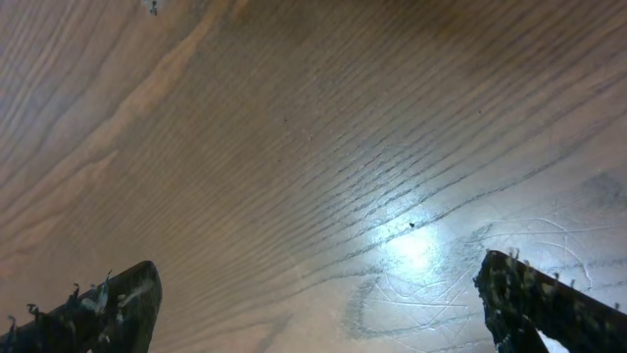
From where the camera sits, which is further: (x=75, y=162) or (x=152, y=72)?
(x=75, y=162)

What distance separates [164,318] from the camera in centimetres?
29.6

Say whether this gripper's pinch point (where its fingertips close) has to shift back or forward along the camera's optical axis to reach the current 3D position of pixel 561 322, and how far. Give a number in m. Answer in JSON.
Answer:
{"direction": "back", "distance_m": 0.030}

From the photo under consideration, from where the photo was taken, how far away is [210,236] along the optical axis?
0.245 metres

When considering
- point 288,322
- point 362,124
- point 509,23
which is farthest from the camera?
point 288,322

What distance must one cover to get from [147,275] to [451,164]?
0.503 feet

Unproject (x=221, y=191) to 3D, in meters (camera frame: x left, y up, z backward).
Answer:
(0.063, -0.012, -0.228)

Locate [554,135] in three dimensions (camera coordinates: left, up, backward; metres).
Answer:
(-0.120, 0.019, -0.155)

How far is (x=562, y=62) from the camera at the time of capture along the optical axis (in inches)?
5.69

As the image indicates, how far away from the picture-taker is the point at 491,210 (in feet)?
0.575

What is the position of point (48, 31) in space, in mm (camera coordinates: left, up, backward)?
(189, 103, -227)

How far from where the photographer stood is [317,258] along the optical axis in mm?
221

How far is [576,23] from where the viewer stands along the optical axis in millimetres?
139

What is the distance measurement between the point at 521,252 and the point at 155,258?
0.890 ft

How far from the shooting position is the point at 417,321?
0.213 m

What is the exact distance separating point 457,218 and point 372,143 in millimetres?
65

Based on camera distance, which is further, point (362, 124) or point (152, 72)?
point (152, 72)

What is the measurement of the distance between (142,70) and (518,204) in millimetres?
246

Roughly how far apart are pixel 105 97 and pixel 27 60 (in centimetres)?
7.4

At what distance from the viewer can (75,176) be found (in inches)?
10.60

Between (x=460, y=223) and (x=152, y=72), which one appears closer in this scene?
(x=460, y=223)

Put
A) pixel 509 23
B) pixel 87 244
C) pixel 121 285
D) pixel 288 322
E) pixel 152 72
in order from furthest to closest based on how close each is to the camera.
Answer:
1. pixel 87 244
2. pixel 288 322
3. pixel 152 72
4. pixel 509 23
5. pixel 121 285

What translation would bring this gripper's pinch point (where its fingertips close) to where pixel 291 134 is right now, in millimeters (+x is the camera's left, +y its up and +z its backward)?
(12, 60, -102)

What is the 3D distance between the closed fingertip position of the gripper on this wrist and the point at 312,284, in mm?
142

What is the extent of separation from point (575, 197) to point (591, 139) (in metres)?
0.030

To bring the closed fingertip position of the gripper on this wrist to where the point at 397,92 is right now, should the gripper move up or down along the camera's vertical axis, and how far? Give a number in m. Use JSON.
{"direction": "up", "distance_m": 0.079}

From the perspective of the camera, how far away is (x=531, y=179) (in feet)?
0.539
